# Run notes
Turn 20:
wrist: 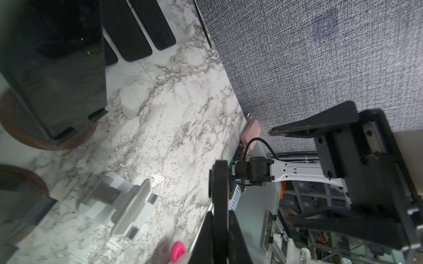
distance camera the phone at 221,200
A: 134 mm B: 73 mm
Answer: B: 73 mm
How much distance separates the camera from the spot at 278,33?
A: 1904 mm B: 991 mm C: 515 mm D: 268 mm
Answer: C: 515 mm
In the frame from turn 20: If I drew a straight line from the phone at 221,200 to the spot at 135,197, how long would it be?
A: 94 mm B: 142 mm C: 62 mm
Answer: B: 142 mm
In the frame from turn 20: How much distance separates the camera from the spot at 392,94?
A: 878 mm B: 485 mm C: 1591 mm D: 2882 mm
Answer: B: 485 mm
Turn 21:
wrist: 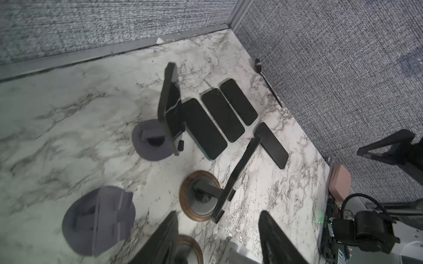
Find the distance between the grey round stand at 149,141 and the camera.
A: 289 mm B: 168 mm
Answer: A: 289 mm
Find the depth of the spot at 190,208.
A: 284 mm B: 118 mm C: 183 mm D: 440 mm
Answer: A: 284 mm
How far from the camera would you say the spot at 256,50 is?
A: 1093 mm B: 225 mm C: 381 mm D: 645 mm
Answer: D: 645 mm
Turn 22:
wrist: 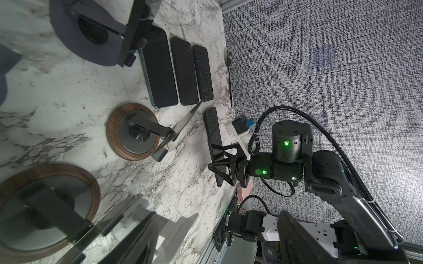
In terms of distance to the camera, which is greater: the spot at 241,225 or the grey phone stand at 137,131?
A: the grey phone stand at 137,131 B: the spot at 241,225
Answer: B: the spot at 241,225
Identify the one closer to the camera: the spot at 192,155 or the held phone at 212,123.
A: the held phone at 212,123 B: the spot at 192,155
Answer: B: the spot at 192,155
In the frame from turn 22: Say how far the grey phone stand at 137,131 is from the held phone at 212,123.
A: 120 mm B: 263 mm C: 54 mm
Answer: B: 263 mm
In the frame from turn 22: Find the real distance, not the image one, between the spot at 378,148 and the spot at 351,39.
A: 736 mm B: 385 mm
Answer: B: 385 mm
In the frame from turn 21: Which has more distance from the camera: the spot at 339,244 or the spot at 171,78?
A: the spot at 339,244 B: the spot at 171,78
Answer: A: the spot at 339,244
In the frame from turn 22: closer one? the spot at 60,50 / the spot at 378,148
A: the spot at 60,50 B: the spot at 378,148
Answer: A: the spot at 60,50
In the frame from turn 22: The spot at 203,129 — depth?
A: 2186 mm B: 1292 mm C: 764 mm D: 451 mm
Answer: D: 451 mm
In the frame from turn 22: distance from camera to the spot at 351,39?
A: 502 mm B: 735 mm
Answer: A: 502 mm
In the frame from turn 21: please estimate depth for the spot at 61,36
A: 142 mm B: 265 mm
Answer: B: 265 mm
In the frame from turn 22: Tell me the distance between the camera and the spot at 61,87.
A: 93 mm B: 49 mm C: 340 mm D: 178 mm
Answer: D: 178 mm
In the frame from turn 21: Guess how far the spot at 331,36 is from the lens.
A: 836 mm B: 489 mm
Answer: B: 489 mm
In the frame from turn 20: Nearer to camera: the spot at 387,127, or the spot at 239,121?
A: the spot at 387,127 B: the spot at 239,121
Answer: A: the spot at 387,127
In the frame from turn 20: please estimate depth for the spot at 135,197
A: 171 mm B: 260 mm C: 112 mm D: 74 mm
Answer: A: 171 mm
